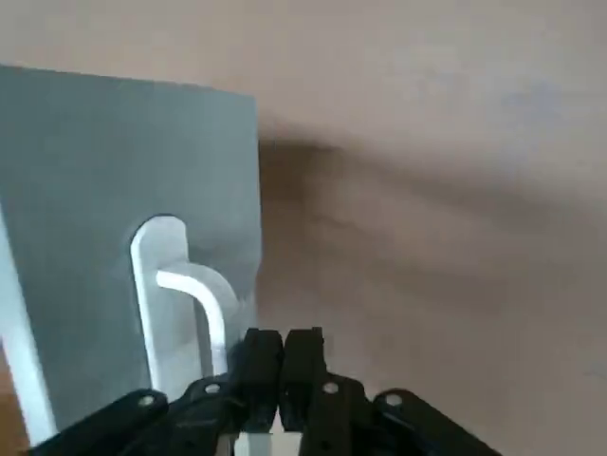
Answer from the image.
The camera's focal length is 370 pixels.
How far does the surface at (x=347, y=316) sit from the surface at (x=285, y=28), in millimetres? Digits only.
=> 309
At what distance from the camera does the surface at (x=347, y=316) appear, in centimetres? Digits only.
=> 41.9
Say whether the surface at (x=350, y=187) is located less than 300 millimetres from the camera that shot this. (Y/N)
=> N
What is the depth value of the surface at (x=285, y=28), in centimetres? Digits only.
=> 35.5
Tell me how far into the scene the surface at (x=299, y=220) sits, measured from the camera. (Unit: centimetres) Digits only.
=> 40.8
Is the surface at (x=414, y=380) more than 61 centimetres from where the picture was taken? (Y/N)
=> N
